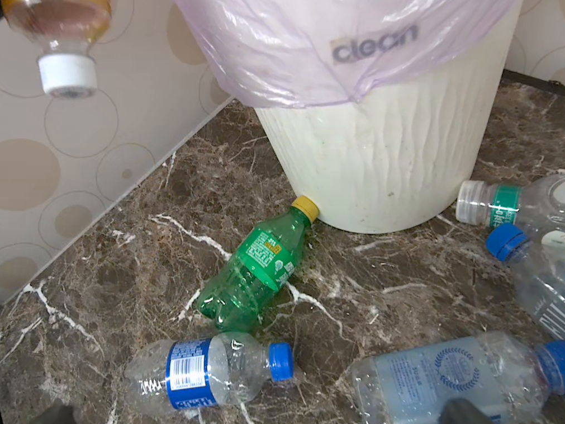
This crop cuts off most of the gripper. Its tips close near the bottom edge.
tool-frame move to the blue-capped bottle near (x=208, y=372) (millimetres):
41 left, then 185 down, then 173 forward
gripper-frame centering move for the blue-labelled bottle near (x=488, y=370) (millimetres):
165 right, then 129 down
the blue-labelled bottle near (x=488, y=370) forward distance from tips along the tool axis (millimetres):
125
